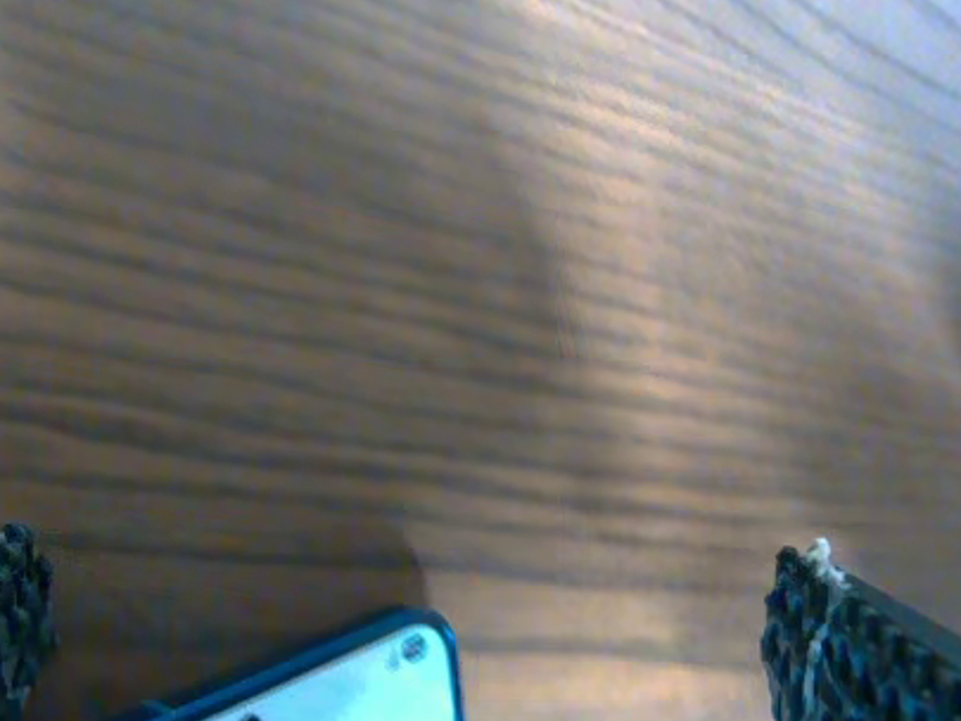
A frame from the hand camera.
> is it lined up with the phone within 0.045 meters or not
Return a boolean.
true
